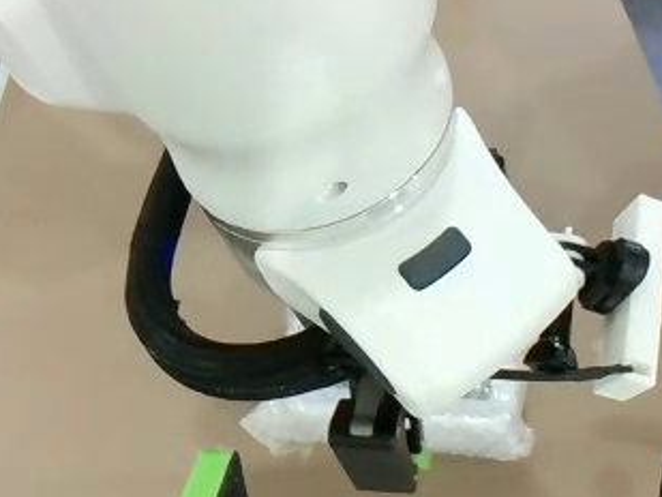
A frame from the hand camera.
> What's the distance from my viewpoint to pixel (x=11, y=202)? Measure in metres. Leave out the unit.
0.619
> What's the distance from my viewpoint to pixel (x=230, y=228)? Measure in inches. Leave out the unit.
9.2
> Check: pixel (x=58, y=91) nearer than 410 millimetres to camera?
yes
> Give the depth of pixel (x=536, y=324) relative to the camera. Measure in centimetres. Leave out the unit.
21.6
